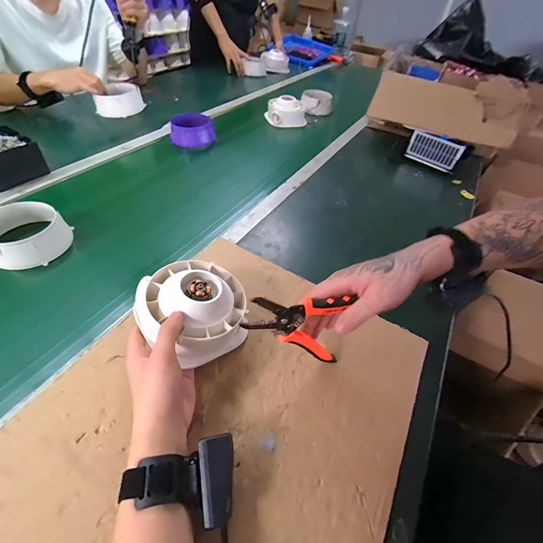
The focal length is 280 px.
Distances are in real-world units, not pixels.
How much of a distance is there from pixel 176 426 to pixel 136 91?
0.878 meters

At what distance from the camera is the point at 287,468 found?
311mm

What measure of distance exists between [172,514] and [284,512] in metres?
0.115

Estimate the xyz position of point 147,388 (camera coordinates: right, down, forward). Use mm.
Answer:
(-125, 119, 287)

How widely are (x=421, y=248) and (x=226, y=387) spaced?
0.287 meters

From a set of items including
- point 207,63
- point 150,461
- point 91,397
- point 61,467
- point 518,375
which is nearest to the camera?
point 150,461

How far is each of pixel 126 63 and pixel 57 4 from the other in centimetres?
21.3

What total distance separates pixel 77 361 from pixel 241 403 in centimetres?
21.7

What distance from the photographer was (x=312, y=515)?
0.286 metres

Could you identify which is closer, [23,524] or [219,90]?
[23,524]

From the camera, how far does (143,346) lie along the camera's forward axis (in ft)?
1.130

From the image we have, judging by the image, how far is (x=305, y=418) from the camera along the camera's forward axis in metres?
0.344

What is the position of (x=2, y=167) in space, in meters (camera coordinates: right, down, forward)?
(-0.554, -0.214, 0.584)

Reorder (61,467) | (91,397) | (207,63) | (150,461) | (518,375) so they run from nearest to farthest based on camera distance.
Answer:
(150,461) → (61,467) → (91,397) → (518,375) → (207,63)

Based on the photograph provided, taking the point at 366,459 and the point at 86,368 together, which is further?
the point at 86,368

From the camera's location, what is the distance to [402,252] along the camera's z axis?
1.037ft

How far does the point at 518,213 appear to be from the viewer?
13.26 inches

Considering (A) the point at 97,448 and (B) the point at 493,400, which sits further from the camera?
(B) the point at 493,400

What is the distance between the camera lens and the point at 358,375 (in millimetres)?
390

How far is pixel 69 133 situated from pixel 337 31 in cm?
157.2

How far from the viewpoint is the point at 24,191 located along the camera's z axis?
2.000 feet

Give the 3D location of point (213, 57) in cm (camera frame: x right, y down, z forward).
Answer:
(-26.3, -96.3, 128.0)

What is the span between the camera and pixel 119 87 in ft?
2.639
